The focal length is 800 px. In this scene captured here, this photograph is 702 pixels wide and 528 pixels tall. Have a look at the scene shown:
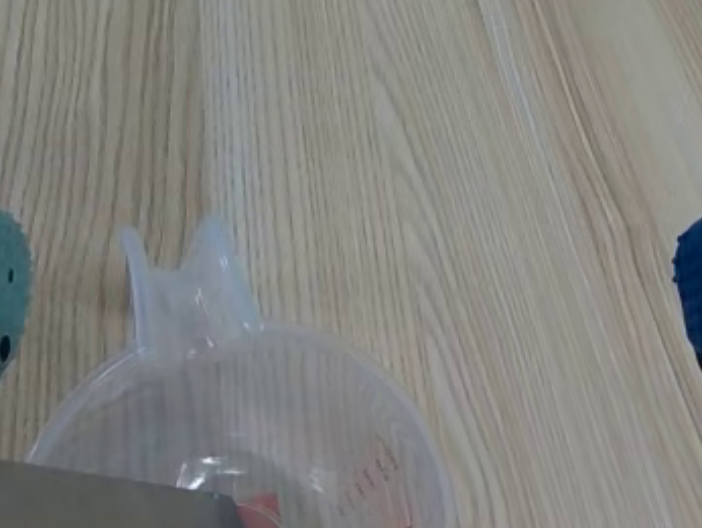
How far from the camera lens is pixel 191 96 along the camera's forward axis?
339mm

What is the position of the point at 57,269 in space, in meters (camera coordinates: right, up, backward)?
(-0.103, -0.001, -0.291)

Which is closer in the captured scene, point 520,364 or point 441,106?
point 520,364

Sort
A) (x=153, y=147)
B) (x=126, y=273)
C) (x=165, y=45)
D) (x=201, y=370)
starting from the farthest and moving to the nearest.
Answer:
1. (x=165, y=45)
2. (x=153, y=147)
3. (x=126, y=273)
4. (x=201, y=370)

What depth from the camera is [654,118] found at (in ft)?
1.255

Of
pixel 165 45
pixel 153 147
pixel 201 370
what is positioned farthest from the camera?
pixel 165 45

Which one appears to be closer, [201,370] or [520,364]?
[201,370]

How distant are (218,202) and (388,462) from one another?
0.147 metres

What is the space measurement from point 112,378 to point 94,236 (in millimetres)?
118

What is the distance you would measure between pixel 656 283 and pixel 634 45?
0.147m

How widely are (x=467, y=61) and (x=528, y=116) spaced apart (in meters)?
0.041

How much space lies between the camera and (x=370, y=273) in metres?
0.311

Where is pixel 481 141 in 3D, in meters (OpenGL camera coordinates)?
(0.060, 0.056, -0.355)

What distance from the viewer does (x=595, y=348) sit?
312 mm

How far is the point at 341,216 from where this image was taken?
32.2cm

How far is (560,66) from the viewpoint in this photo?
0.389 m

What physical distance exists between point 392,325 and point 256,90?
122 mm

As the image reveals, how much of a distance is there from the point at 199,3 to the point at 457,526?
0.253 m

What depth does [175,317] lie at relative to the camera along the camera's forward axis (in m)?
0.206

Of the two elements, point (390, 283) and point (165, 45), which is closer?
point (390, 283)

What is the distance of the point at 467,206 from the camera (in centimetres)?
33.6

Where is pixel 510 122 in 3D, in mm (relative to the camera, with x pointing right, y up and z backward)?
(74, 66, -364)

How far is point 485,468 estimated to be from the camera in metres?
0.281
